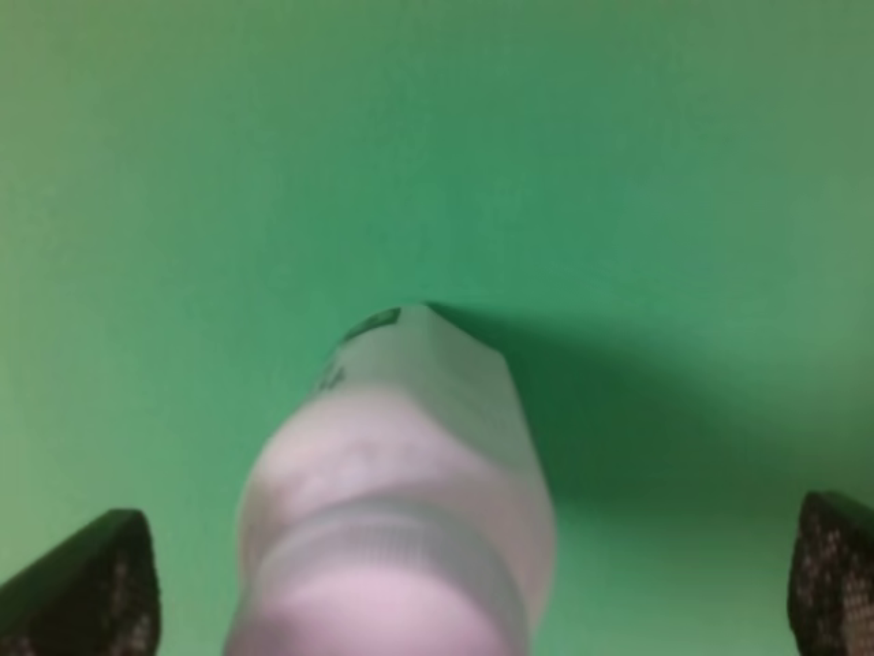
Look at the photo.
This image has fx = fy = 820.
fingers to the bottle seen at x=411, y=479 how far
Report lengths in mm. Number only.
12

